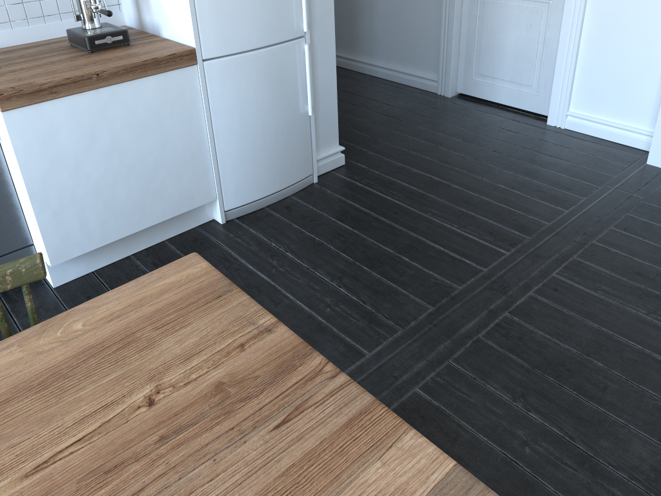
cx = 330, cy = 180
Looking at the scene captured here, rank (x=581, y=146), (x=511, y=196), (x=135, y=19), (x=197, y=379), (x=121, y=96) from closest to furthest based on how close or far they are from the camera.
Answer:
1. (x=197, y=379)
2. (x=121, y=96)
3. (x=135, y=19)
4. (x=511, y=196)
5. (x=581, y=146)

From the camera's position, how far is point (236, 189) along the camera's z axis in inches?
110

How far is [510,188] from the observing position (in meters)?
3.02

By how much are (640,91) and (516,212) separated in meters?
1.21

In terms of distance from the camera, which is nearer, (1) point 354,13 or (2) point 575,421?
(2) point 575,421

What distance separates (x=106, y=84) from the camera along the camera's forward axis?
220 centimetres

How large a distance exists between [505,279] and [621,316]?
1.42ft

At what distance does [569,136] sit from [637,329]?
178 cm

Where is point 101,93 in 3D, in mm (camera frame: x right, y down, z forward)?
(-889, -334, 2202)

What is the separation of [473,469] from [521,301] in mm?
784

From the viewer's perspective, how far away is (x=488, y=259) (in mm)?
2467

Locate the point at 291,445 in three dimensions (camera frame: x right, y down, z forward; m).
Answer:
(-0.06, 0.40, 0.87)

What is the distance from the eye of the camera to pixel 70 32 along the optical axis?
8.08 feet

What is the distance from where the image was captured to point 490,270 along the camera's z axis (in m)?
2.39

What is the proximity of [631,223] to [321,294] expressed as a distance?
5.00 feet

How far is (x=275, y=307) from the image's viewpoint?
2238mm

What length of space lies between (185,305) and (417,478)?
0.58m

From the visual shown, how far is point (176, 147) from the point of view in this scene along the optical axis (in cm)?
250

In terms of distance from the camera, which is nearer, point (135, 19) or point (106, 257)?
point (106, 257)

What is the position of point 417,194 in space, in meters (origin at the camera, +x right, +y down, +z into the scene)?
(0.46, 0.07, 3.00)

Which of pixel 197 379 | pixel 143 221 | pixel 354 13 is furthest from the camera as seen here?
pixel 354 13

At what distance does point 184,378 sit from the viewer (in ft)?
3.25
